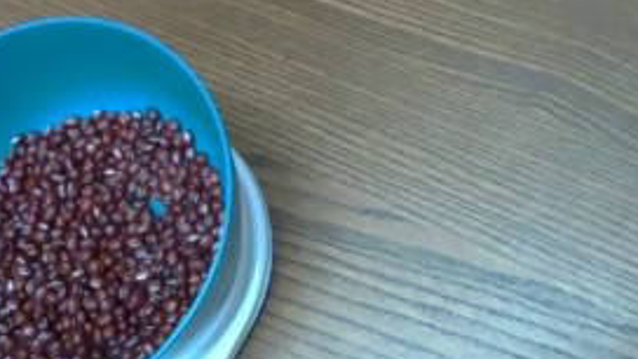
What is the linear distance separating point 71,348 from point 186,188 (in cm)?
8.6

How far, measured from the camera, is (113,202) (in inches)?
14.11

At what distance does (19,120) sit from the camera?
37.4 cm

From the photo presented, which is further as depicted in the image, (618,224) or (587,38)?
(587,38)

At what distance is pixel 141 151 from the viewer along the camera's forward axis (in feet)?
1.203

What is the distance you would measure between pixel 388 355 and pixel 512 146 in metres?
0.122

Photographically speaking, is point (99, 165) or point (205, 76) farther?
point (205, 76)

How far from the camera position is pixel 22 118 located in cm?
37.4

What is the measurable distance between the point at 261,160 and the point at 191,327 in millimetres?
133

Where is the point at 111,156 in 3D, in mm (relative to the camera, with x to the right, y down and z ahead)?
(-99, -12, 368)

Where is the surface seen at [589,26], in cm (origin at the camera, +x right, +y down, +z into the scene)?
(14.4, -8.1, 39.7)

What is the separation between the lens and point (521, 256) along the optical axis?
369mm

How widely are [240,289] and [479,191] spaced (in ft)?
0.421

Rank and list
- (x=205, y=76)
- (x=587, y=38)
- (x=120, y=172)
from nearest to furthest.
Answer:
(x=120, y=172) < (x=587, y=38) < (x=205, y=76)

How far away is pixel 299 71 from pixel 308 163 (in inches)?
2.13

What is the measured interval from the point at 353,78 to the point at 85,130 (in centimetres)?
14.2

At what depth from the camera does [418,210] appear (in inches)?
15.16

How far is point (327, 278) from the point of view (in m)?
0.383

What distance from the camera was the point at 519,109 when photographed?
0.391m

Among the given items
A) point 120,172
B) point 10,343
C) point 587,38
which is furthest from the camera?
point 587,38

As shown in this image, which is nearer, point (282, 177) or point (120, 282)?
point (120, 282)

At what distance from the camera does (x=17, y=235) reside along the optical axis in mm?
356

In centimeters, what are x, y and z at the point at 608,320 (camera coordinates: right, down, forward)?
(13.5, 6.5, 35.3)
